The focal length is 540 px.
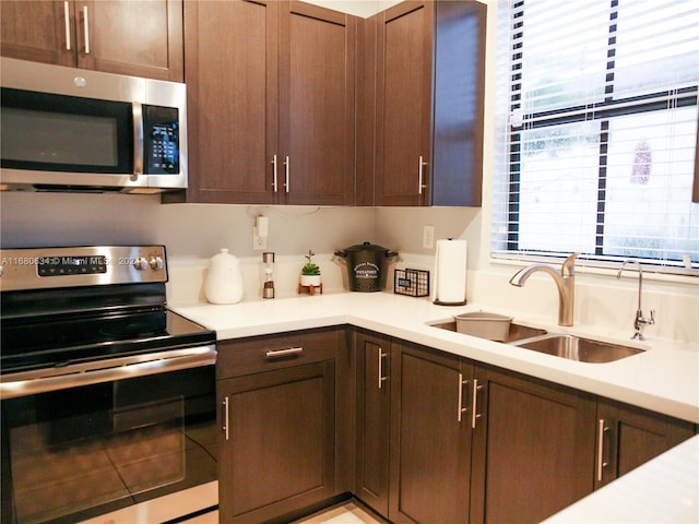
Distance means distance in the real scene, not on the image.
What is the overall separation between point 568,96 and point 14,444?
2332mm

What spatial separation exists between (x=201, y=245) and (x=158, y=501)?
1111 millimetres

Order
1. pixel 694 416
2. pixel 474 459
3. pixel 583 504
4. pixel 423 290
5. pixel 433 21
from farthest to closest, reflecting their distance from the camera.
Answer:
pixel 423 290
pixel 433 21
pixel 474 459
pixel 694 416
pixel 583 504

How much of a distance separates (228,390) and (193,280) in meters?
0.68

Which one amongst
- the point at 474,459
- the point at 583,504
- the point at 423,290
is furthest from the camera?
the point at 423,290

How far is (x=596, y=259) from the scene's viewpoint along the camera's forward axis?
215cm

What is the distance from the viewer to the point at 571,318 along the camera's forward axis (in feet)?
6.79

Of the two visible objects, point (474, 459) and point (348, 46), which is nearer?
point (474, 459)

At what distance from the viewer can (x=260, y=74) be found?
7.61ft

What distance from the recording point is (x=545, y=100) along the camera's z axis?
2.34 metres

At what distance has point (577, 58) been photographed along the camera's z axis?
2178mm

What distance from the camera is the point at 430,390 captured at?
1.95 meters

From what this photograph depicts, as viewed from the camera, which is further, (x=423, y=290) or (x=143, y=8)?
(x=423, y=290)

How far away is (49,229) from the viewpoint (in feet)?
7.03

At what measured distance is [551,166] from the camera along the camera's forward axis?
232 cm

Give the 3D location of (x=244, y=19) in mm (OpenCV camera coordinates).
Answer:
(-438, -1009, 2254)

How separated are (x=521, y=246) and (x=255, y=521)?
5.29 feet

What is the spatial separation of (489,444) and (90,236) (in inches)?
68.4

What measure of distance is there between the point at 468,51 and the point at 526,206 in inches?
29.1

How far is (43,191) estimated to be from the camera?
2.02 meters

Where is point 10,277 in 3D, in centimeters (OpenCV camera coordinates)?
(-124, 6, 199)

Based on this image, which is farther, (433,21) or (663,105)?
(433,21)

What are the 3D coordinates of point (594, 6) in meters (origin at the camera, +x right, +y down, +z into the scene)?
(0.95, -1.00, 2.11)
